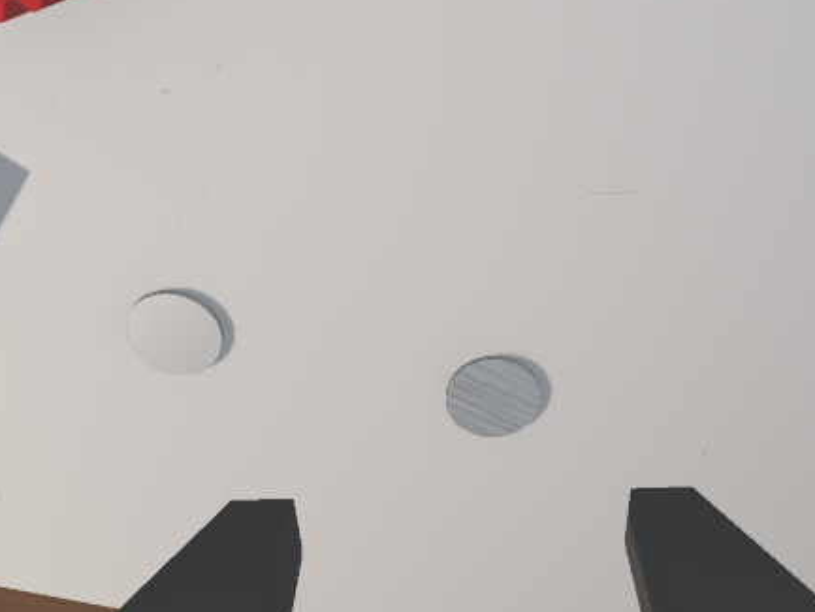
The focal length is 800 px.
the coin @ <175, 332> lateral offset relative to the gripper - Left by 6.1 centimeters
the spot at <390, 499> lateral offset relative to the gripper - Left by 1.7 centimeters
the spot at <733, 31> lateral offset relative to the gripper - Right by 5.1 centimeters
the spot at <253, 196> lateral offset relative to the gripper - Left by 4.1 centimeters
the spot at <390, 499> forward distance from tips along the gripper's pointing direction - 9.6 centimeters
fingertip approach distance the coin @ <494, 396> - 9.3 centimeters
